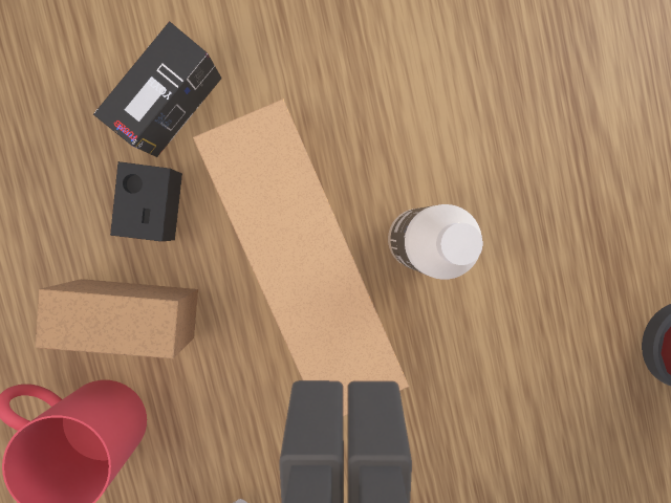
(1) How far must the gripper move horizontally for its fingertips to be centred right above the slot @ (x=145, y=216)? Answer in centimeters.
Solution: 15cm
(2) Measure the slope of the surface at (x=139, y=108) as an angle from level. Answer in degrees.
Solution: 0 degrees
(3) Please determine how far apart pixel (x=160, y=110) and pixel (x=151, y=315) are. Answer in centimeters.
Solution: 17cm
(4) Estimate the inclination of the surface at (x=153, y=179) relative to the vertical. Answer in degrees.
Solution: 90 degrees
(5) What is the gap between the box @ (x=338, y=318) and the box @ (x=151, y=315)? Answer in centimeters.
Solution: 7cm
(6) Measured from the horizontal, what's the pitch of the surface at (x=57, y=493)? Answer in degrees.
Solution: 89 degrees
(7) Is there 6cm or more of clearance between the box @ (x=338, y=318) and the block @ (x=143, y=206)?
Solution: nope
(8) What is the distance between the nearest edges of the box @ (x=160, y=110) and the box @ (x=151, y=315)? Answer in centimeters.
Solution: 12cm
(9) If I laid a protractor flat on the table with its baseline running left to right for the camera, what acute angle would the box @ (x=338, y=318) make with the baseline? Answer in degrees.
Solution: 66 degrees
